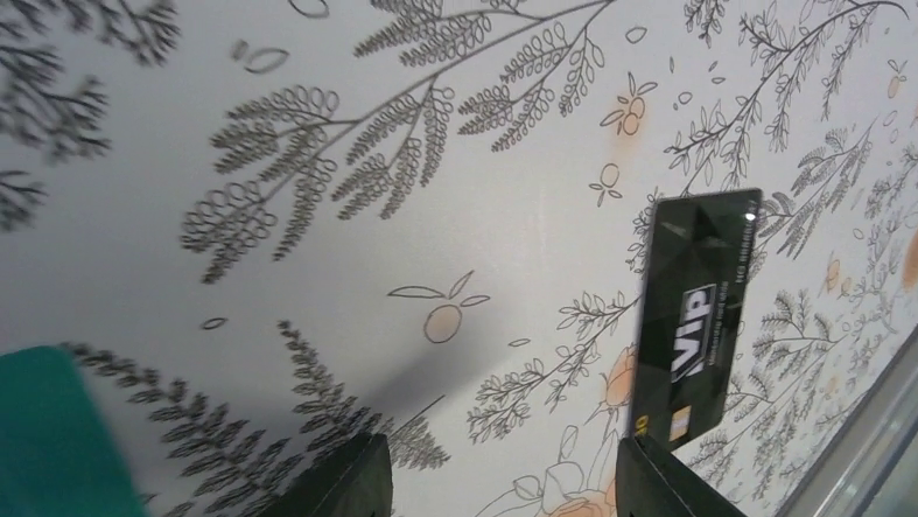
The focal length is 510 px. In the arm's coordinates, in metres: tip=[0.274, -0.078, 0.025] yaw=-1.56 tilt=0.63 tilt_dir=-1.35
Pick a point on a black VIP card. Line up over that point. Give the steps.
Black VIP card: pixel (702, 224)
Going straight down, the gripper lands at: (457, 416)
Error right in the picture ≈ 0.082 m
Error up in the picture ≈ 0.031 m
Picture right, in the arm's axes = (cos(yaw), sin(yaw)) = (cos(-1.56), sin(-1.56)) = (0.011, -1.000)
Picture up, in the arm's axes = (-sin(yaw), cos(yaw)) = (1.000, 0.011)
Move = error right * picture right + error up * picture up = 0.082 * (0.011, -1.000) + 0.031 * (1.000, 0.011) = (0.032, -0.082) m
Target = tip + move = (0.274, -0.078) + (0.032, -0.082) = (0.306, -0.160) m
Distance to move = sqrt(0.032^2 + (-0.082)^2) = 0.088 m
Lined up already (within 0.02 m)? 0.088 >= 0.02, so no
